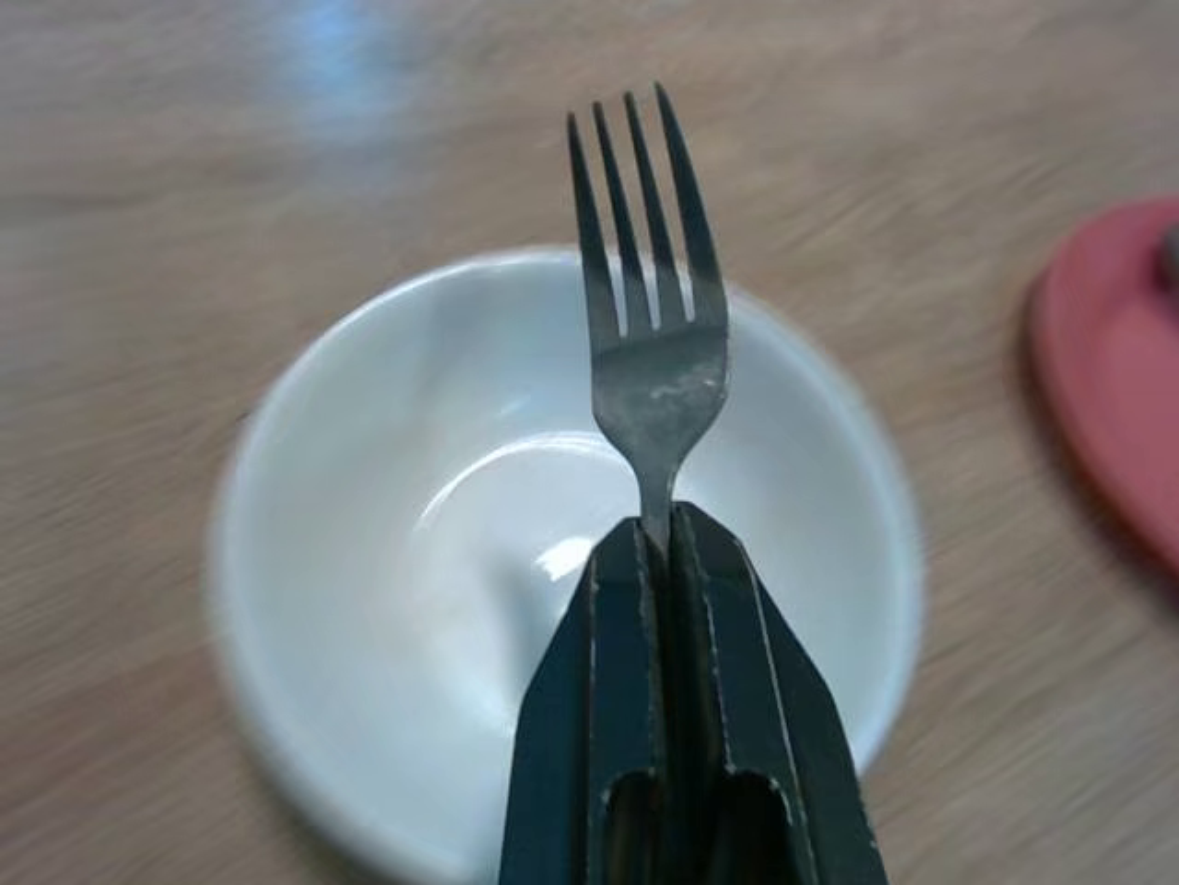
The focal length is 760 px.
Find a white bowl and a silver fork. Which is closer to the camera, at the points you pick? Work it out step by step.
White bowl: at (424, 487), depth ≈ 18.4 cm
Silver fork: at (660, 373), depth ≈ 12.1 cm
Comparison: 12.1 < 18.4
Answer: silver fork
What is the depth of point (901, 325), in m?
0.256
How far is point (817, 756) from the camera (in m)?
0.067
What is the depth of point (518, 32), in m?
0.321
